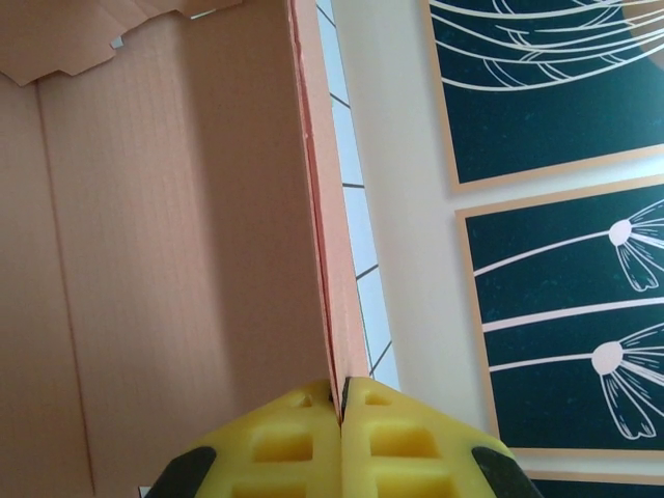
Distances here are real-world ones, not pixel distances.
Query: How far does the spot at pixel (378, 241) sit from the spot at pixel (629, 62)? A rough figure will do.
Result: Measured point to point, the spot at pixel (629, 62) and the spot at pixel (378, 241) are 0.34 meters apart.
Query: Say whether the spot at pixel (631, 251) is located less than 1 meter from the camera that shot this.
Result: yes
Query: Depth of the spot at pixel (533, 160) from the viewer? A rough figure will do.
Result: The z-distance from the camera to the spot at pixel (533, 160) is 0.48 meters.
